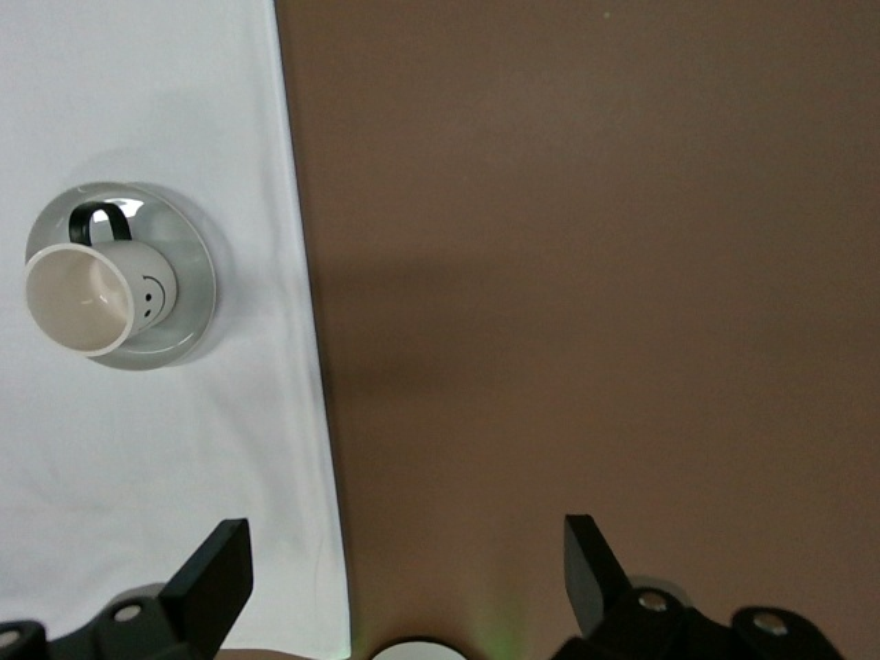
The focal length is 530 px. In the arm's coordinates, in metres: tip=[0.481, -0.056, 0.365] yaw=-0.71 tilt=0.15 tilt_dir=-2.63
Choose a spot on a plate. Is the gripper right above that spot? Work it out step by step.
Plate: at (190, 275)
Spot straight below the gripper: (447, 297)
Gap right in the picture ≈ -0.252 m
Gap up in the picture ≈ 0.022 m
Picture right, in the arm's axes = (cos(yaw), sin(yaw)) = (cos(-0.71), sin(-0.71)) = (0.758, -0.652)
Picture up, in the arm's axes = (-sin(yaw), cos(yaw)) = (0.652, 0.758)
Move = gap right · picture right + gap up · picture up = -0.252 · (0.758, -0.652) + 0.022 · (0.652, 0.758) = (-0.177, 0.181) m
Goal = tip + move = (0.481, -0.056) + (-0.177, 0.181) = (0.304, 0.125) m
Length of the move = √((-0.177)² + 0.181²) = 0.253 m
Lined up (within 0.02 m)? 0.253 ≥ 0.02, so no
